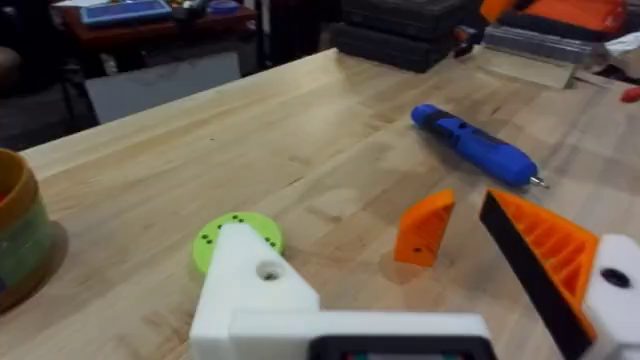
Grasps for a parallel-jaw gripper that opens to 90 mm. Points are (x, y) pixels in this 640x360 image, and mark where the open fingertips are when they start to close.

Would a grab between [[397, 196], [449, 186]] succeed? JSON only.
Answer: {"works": false, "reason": "misses"}

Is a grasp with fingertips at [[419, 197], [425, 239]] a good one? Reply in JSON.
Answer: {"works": true}

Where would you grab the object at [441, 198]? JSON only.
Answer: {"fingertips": [[397, 222], [455, 211]]}

